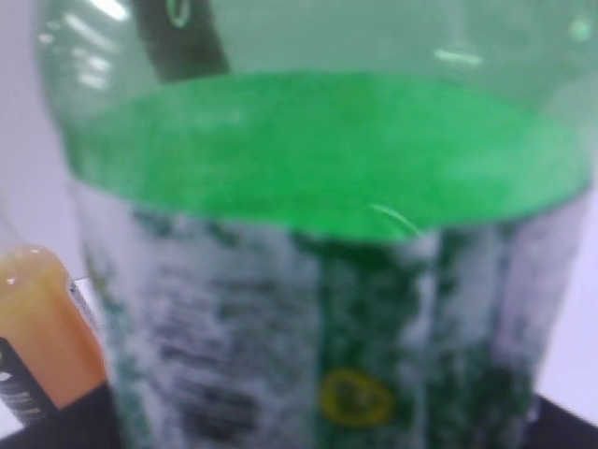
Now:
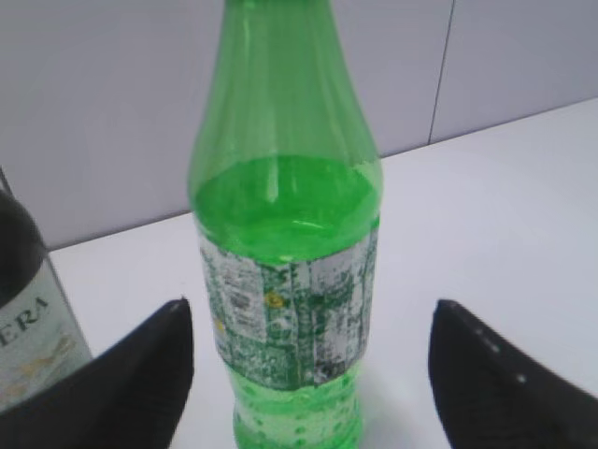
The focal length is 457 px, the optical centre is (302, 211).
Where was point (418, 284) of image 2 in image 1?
out of view
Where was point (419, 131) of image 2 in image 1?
out of view
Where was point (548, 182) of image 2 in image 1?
out of view
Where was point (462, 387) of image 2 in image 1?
on the gripper
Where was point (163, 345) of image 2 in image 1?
on the gripper
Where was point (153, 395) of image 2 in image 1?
on the gripper
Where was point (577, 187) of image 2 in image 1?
out of view
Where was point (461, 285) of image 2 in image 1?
out of view
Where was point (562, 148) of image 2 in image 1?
out of view
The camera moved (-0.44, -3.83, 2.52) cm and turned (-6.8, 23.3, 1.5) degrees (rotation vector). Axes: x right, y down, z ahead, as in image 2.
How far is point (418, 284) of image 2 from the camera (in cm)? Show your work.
Same point in image 1: out of view, so can't triangulate
Depth ≈ 32.8 cm
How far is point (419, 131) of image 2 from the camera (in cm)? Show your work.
Same point in image 1: out of view, so can't triangulate
Depth ≈ 50.6 cm
